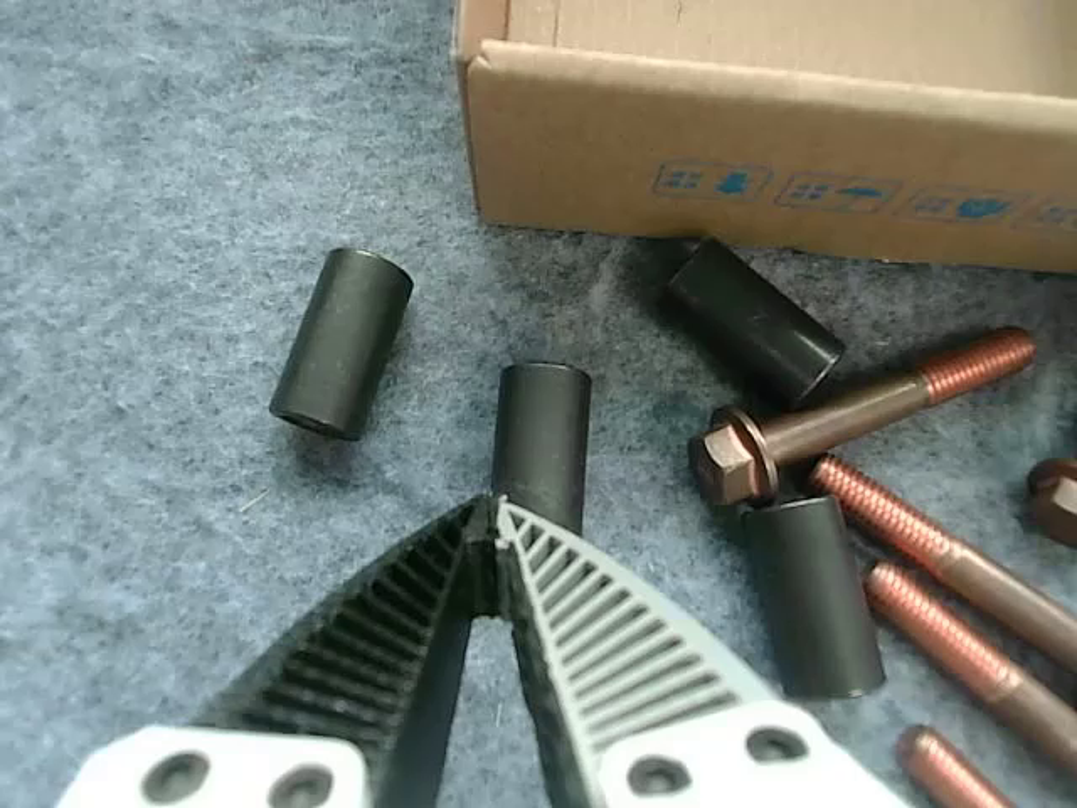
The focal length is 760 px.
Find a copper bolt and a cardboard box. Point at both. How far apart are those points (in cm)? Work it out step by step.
Copper bolt: at (737, 455), depth ~ 13.9 cm
Cardboard box: at (902, 130), depth ~ 11.9 cm
Difference in the image plane ~ 5.6 cm
Depth difference = 13.9 - 11.9 = 2.0 cm
Total distance = sqrt(difference in the image plane**2 + depth difference**2) = sqrt(5.6**2 + 2.0**2) = 5.9 cm
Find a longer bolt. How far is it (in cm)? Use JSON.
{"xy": [877, 509], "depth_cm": 14.4}
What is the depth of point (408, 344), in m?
0.156
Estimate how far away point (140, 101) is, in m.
0.167
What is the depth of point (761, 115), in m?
0.119
